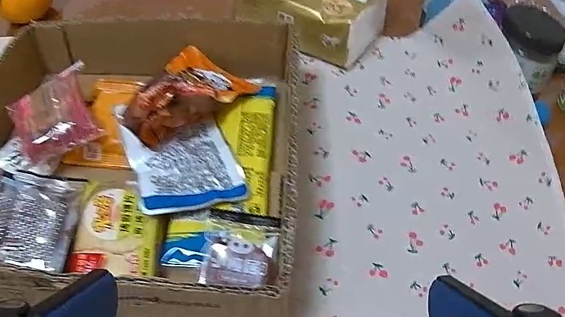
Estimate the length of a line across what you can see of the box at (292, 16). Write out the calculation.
Actual span ≈ 15.8 cm
Opposite edges: (234, 11), (383, 26)
Span in pixels = √((383 − 234)² + (26 − 11)²) = 150 px
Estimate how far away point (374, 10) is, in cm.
46.6
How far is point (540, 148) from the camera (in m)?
0.387
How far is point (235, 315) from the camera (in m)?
0.257
